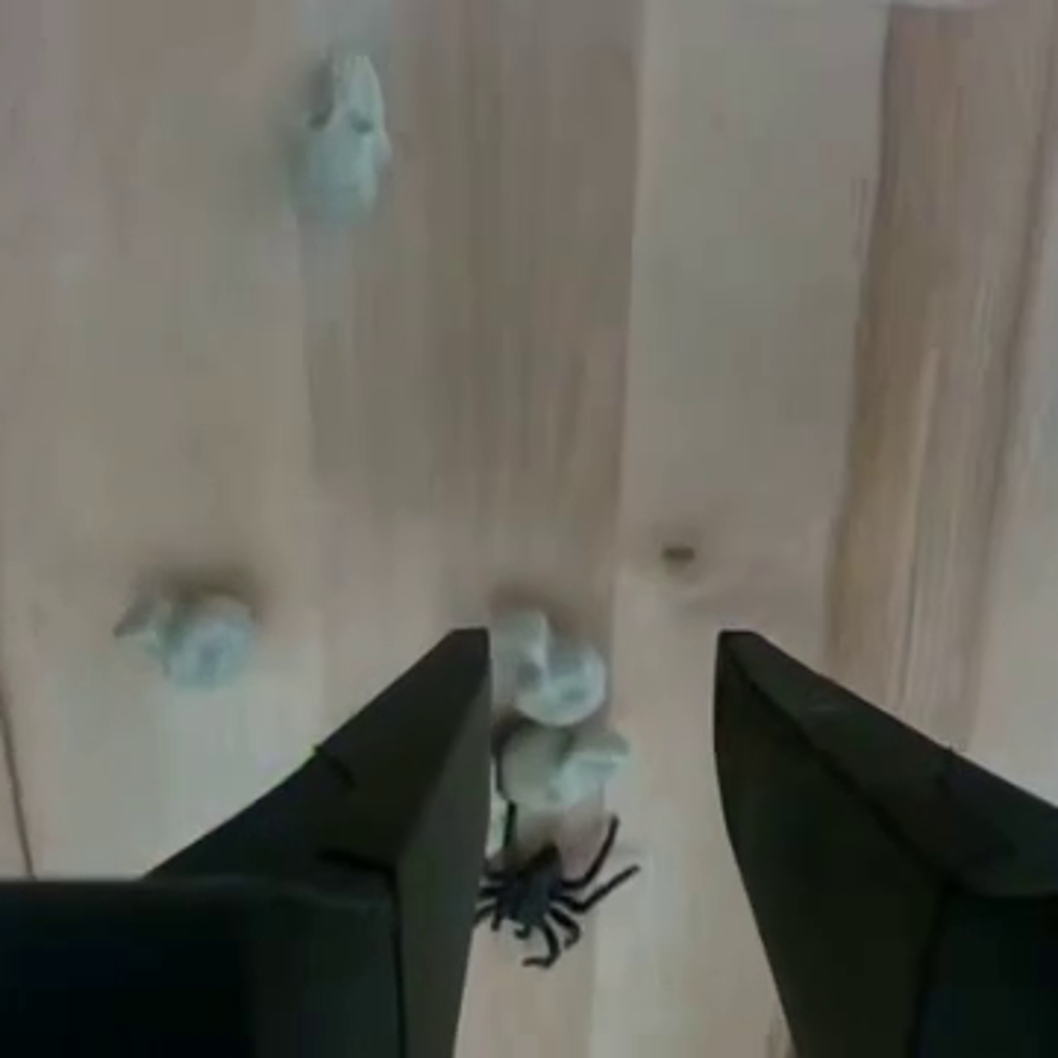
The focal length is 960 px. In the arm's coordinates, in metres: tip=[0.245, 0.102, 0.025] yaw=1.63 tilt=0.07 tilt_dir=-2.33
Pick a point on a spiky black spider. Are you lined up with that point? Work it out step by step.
Spiky black spider: at (545, 889)
Where the gripper would land: (615, 581)
Error right in the picture ~ -0.010 m
Error up in the picture ~ -0.052 m
Picture right, in the arm's axes = (cos(yaw), sin(yaw)) = (cos(1.63), sin(1.63)) = (-0.059, 0.998)
Picture up, in the arm's axes = (-sin(yaw), cos(yaw)) = (-0.998, -0.059)
Move = error right * picture right + error up * picture up = -0.010 * (-0.059, 0.998) + (-0.052) * (-0.998, -0.059) = (0.052, -0.007) m
New position = tip + move = (0.245, 0.102) + (0.052, -0.007) = (0.297, 0.095) m
Distance to move = sqrt(0.052**2 + (-0.007)**2) = 0.052 m
Lined up (within 0.02 m)? 0.052 >= 0.02, so no
